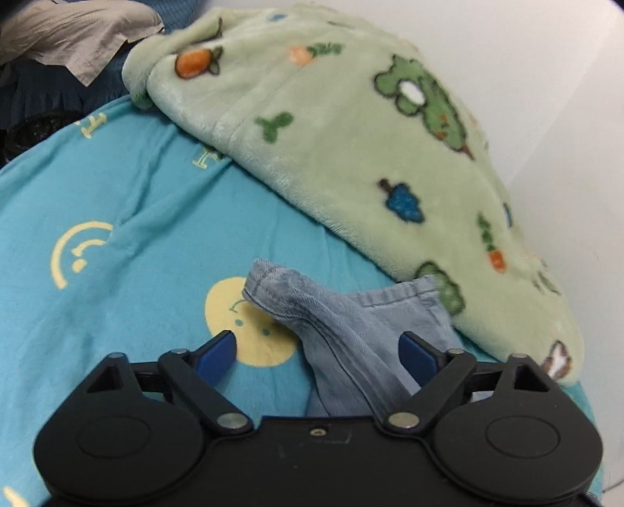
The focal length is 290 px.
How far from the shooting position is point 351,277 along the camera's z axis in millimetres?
260

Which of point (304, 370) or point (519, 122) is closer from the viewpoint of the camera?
point (304, 370)

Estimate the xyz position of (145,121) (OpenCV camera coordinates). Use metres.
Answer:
(-0.207, -0.176, 0.270)

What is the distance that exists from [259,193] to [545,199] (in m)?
0.933

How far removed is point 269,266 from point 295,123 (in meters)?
0.183

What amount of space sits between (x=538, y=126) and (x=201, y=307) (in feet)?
3.799

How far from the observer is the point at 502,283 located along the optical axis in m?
0.315

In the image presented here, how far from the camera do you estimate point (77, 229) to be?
5.95 inches

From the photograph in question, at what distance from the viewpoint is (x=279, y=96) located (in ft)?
0.885

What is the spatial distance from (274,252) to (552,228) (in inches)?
34.63

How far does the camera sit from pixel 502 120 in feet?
2.443

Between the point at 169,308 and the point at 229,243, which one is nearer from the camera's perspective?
the point at 169,308

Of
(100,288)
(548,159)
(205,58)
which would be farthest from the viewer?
(548,159)

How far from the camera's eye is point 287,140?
26.3 centimetres

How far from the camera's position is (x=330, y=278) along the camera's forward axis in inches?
9.66

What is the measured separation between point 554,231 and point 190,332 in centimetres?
95.3

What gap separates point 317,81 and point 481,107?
76.0 centimetres

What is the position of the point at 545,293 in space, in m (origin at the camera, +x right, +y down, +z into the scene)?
(0.368, 0.041, 0.364)

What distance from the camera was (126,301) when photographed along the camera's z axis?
142 millimetres

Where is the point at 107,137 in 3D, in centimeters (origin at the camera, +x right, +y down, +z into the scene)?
(-22.6, -13.9, 22.7)

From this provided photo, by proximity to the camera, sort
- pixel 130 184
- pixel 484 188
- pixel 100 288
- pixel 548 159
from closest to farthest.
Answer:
1. pixel 100 288
2. pixel 130 184
3. pixel 484 188
4. pixel 548 159

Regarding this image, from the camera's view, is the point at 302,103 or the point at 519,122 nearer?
the point at 302,103

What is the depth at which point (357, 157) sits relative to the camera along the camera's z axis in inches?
11.14
